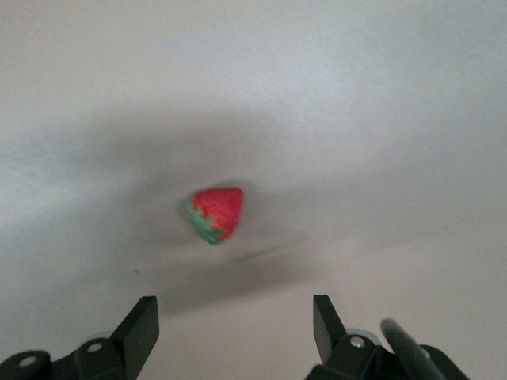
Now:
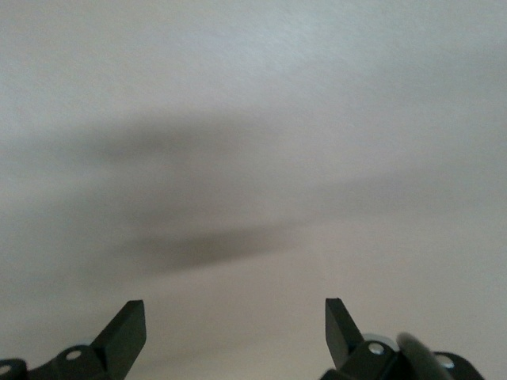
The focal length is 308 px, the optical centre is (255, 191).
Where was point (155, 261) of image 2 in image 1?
out of view
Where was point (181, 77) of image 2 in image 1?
[289, 354]
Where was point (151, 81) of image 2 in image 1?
[262, 362]
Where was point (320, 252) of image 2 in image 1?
out of view
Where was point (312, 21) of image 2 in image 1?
[408, 293]
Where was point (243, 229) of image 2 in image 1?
out of view
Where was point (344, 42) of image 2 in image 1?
[439, 303]
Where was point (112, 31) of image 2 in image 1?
[226, 331]
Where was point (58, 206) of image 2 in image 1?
out of view
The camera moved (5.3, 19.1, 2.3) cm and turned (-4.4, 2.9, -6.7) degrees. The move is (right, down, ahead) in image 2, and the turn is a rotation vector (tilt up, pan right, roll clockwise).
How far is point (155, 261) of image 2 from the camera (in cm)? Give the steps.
Same point in image 1: out of view, so can't triangulate
Depth: about 26.5 cm
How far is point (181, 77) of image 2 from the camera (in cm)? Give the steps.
Same point in image 1: (289, 354)
Lens distortion: small
Corrected for the turn = (289, 354) rotated by (4.4, -2.9, 6.7) degrees = (255, 326)
Shift in y = 326 - 77 = 249 px
Pixels from centre = 326 - 191 = 135 px
Depth = (focal length * move down - pixels from centre * move ahead) / shift = (308 * 19.1 - 135 * 2.3) / 249 = (5882.8 - 310.5) / 249 = 5572.3 / 249 = 22.4 cm
